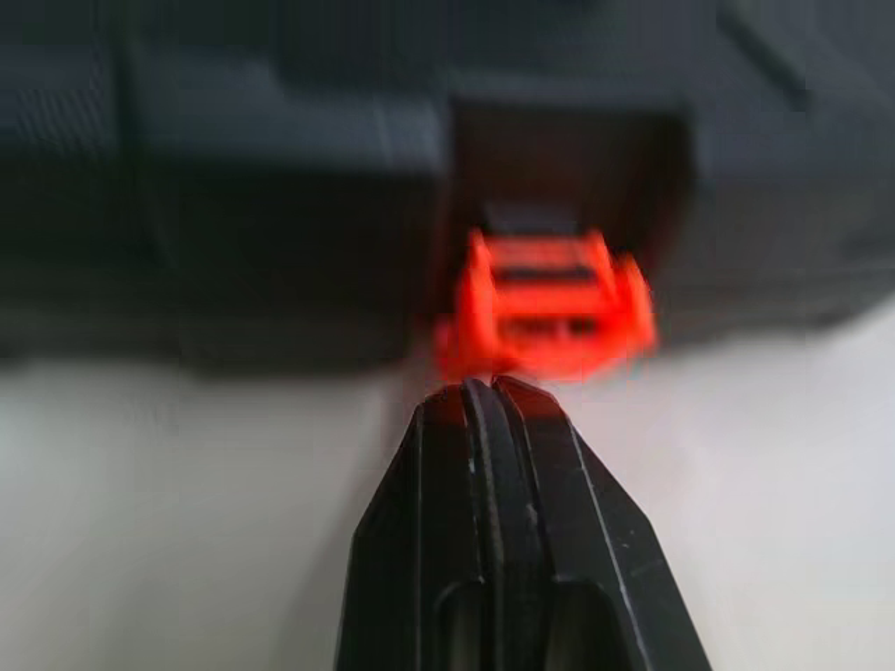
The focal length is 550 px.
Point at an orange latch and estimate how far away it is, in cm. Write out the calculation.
Location: (547, 309)
Edges: (455, 305), (652, 305)
Size in the image = 652 - 455 = 197 px
True size ≈ 3.0 cm
Distance from the camera = focal length × true size / size in the image = 550 × 3.0 / 197 = 8.4 cm
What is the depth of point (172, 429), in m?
0.10
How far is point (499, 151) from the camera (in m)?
0.08
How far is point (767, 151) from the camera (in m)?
0.08
